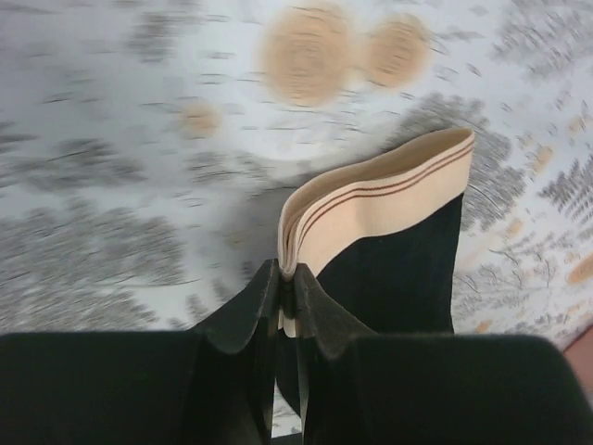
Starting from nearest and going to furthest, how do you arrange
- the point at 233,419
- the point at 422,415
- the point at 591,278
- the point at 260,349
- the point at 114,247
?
the point at 422,415 → the point at 233,419 → the point at 260,349 → the point at 114,247 → the point at 591,278

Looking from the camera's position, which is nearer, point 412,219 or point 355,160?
point 355,160

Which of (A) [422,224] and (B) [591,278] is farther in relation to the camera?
(B) [591,278]

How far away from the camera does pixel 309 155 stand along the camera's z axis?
176 mm

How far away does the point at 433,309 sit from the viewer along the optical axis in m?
0.289

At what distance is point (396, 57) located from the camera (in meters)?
0.161

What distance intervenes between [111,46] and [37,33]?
0.86 inches

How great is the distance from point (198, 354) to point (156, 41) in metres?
0.126

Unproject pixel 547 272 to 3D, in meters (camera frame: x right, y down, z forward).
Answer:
(0.237, 0.042, 0.330)

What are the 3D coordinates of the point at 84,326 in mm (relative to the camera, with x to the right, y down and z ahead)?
(-112, 55, 197)

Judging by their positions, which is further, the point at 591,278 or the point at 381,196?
the point at 591,278

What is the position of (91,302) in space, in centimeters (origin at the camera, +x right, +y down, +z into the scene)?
(-10.3, 4.0, 18.8)

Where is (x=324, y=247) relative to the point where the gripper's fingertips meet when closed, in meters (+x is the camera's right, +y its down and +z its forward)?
(0.019, -0.007, 0.033)

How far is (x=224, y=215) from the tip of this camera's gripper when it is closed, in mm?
51

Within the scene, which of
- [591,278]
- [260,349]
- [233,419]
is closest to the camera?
[233,419]

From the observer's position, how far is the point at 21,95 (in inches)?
4.95

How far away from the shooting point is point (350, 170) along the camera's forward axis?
184 mm

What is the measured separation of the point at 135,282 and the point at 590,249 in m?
0.386

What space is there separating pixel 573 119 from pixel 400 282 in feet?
0.478

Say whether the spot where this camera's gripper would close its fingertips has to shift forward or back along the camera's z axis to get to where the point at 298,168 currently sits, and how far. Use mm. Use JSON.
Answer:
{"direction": "forward", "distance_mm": 30}

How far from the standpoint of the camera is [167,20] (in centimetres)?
12.6

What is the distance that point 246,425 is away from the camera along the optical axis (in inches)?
2.73

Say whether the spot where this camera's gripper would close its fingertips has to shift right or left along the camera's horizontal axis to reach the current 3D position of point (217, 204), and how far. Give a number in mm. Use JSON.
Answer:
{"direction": "left", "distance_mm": 34}

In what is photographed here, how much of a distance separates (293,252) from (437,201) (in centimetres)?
10.5

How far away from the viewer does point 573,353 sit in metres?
0.470

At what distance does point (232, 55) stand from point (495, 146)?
0.533 feet

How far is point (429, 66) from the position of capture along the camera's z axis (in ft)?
0.551
